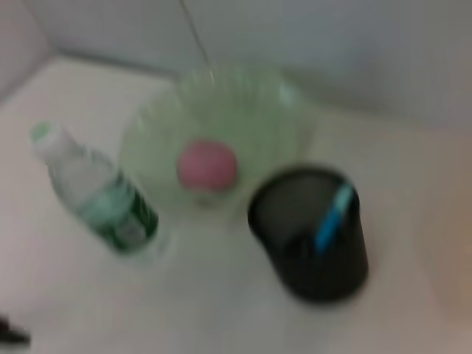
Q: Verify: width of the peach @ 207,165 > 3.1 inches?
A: no
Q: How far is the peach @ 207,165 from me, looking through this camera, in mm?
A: The peach @ 207,165 sits 458 millimeters from the camera.
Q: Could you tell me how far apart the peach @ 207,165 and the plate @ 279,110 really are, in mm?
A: Measured point to point, the peach @ 207,165 and the plate @ 279,110 are 112 millimeters apart.
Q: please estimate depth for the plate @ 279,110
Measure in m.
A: From the lens, the plate @ 279,110 is about 0.507 meters away.
